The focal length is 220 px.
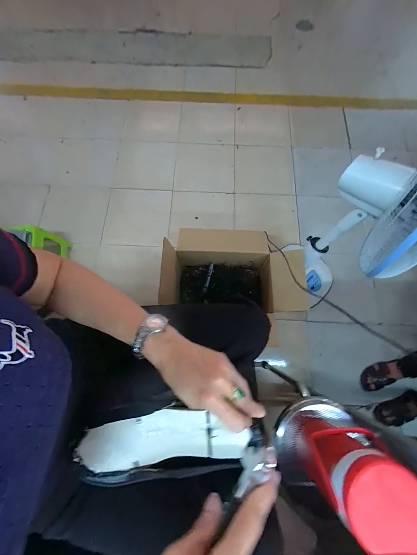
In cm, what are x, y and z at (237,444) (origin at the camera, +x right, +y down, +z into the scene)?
(3.4, 20.1, 26.3)

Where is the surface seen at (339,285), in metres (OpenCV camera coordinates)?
(0.848, 0.052, 1.422)

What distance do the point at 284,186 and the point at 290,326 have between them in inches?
35.84

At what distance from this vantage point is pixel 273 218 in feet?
4.941

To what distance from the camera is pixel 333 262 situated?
1405 millimetres

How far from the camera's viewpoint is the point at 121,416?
0.274 meters

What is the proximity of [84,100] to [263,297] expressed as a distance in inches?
74.58

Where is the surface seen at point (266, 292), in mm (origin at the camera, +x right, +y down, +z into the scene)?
(275, 70, 1035)

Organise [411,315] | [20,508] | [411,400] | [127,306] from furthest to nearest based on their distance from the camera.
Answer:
[411,315] → [411,400] → [127,306] → [20,508]

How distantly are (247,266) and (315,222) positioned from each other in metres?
0.603

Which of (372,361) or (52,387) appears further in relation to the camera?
(372,361)

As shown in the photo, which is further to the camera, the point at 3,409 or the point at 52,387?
the point at 52,387

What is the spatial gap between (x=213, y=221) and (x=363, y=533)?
1.498 meters

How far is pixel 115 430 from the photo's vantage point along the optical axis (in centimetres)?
27.0

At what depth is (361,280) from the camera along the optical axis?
136.9cm

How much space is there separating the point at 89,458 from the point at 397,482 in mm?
501

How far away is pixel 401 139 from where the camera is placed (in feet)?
5.041

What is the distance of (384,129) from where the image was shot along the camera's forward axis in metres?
1.537

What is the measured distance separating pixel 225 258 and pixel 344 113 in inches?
60.93

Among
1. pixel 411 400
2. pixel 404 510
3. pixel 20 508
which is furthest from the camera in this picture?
pixel 411 400

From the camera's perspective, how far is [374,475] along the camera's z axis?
15.04 inches

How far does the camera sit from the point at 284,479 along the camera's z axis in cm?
59.8

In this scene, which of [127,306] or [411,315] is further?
[411,315]
